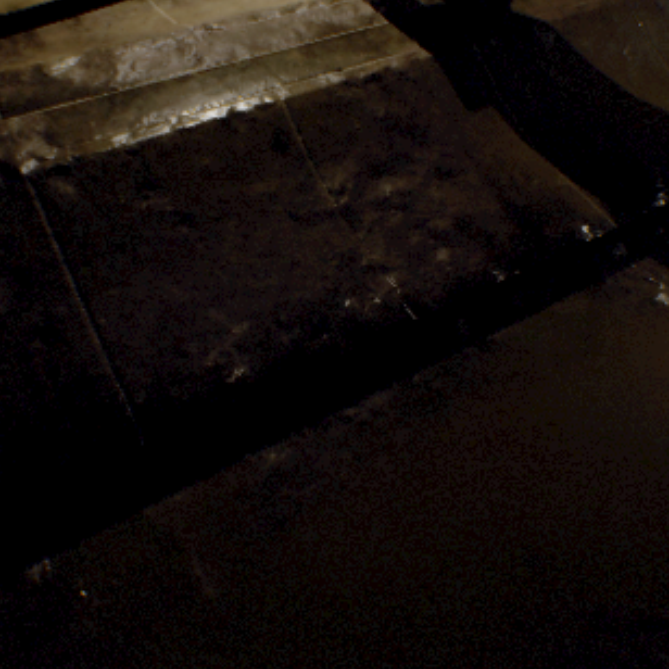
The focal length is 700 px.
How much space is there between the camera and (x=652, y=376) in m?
3.13

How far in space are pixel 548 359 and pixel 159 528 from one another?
1784mm

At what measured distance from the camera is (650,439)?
2.94m

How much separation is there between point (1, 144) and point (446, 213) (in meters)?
2.11

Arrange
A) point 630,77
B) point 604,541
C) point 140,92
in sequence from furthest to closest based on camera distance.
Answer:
point 630,77, point 140,92, point 604,541

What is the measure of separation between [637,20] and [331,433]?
340 centimetres

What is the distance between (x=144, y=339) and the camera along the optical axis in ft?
9.30

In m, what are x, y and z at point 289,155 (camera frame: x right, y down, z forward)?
(-0.22, -0.89, 3.34)

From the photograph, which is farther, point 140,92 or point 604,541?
point 140,92

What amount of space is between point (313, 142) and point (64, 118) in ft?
3.92

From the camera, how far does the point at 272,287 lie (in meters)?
3.06

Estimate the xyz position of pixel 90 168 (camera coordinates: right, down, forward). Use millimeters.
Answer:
(-1091, -747, 3000)

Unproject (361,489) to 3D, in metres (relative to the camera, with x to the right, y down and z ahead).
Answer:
(0.10, 0.57, 2.70)

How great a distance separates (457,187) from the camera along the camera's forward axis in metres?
3.52

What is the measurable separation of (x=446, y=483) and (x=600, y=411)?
0.78 metres

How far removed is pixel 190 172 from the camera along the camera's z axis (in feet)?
10.3

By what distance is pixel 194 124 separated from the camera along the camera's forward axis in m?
3.20

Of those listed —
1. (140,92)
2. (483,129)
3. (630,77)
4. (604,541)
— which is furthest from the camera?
(630,77)

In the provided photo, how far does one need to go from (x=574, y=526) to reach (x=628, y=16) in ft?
10.8

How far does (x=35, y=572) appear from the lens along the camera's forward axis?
242 centimetres

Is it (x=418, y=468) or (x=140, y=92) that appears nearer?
(x=418, y=468)

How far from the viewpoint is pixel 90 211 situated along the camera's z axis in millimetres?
2973

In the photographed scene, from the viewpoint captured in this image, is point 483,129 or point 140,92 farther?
point 483,129
